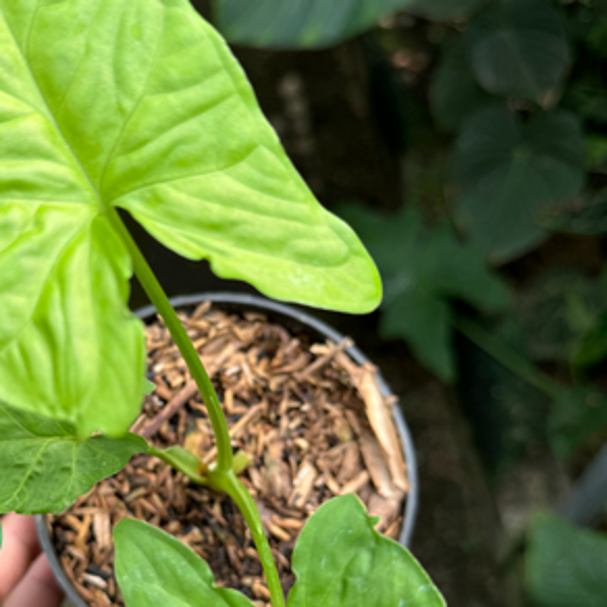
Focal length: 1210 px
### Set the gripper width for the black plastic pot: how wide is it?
approximately 11.5 cm

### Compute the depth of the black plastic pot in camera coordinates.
approximately 37.0 cm

